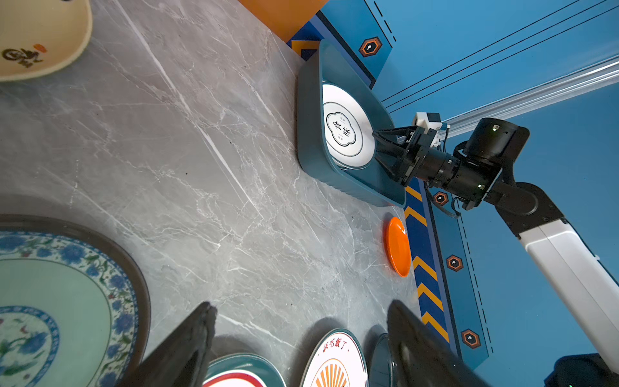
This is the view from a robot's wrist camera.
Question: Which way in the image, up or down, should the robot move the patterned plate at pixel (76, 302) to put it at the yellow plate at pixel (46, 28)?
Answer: Up.

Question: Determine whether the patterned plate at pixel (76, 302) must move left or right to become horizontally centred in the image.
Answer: Right.

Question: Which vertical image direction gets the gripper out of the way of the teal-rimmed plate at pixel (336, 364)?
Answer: Up.

